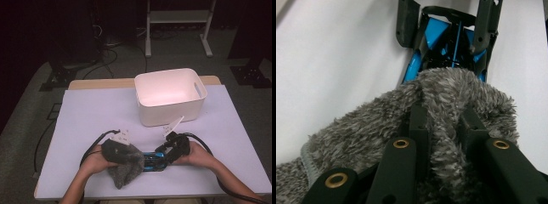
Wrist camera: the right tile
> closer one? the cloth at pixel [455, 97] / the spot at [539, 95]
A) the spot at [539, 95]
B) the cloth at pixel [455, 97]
B
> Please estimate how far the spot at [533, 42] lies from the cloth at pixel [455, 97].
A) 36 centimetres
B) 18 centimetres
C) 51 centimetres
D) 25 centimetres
B
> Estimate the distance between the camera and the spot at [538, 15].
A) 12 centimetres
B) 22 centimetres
B
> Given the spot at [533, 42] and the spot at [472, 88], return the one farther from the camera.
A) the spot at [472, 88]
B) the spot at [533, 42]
B
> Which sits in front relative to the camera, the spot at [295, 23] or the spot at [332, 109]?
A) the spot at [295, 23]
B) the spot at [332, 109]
B
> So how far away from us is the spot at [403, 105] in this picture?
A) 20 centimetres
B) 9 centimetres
B
